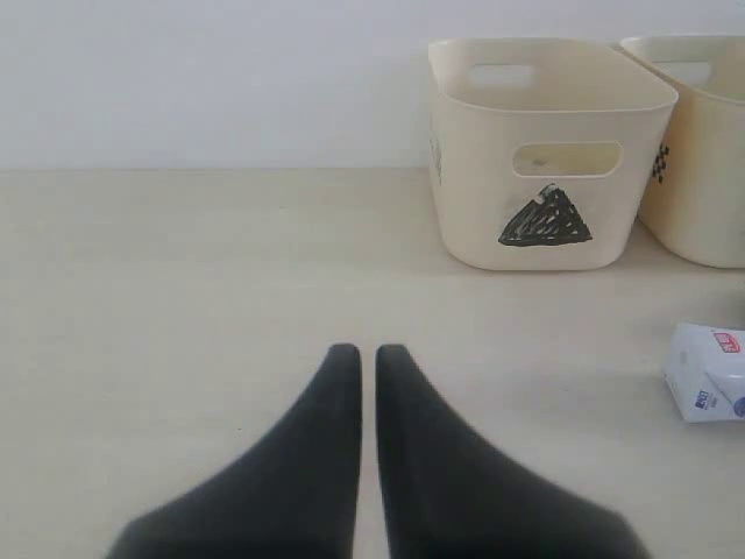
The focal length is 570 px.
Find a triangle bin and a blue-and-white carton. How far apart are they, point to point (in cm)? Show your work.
Triangle bin: at (547, 153), depth ≈ 46.9 cm
Blue-and-white carton: at (707, 373), depth ≈ 30.3 cm
Offset in the image plane ≈ 14.8 cm
Depth offset = 46.9 - 30.3 = 16.6 cm
Straight-line distance = sqrt(offset in the image plane^2 + depth offset^2) = sqrt(14.8^2 + 16.6^2) = 22.2 cm
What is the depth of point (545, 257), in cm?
45.0
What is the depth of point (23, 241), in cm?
51.8
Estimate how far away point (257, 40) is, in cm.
58.1
